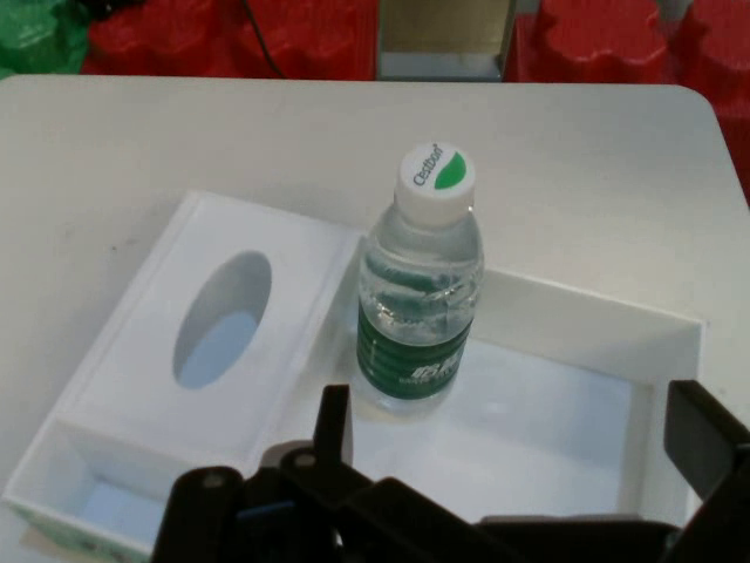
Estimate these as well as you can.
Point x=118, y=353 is 81 mm above the tabletop.
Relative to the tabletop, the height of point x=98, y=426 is 82 mm.
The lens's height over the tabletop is 403 mm.
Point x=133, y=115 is 0 mm above the tabletop.
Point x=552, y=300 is 66 mm above the tabletop.
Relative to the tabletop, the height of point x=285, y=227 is 79 mm.
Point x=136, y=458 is 64 mm above the tabletop.
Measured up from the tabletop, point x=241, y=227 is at 79 mm.
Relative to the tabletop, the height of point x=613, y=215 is 0 mm.
